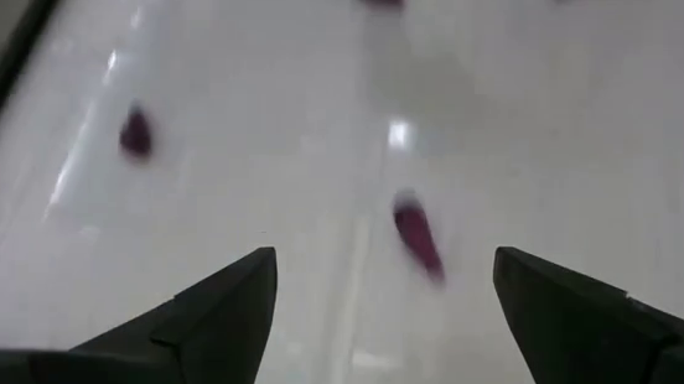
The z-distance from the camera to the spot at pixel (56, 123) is 43.8 cm.
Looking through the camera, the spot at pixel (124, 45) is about 46.1 cm away.
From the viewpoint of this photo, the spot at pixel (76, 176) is 40.2 cm away.
